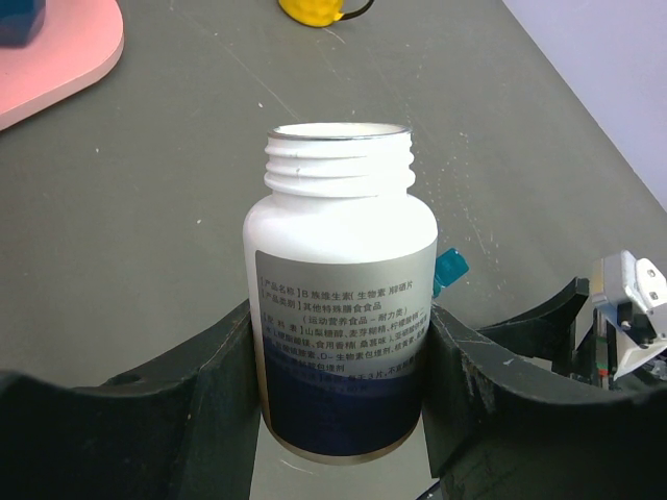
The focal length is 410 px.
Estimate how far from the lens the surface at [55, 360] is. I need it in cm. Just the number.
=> 27.6
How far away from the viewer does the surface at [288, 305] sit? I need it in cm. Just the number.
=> 9.4
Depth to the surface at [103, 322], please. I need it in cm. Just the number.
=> 29.7
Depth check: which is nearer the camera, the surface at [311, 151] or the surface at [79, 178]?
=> surface at [311, 151]
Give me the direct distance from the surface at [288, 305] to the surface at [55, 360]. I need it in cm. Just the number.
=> 26.6
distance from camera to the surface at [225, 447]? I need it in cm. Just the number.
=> 8.9
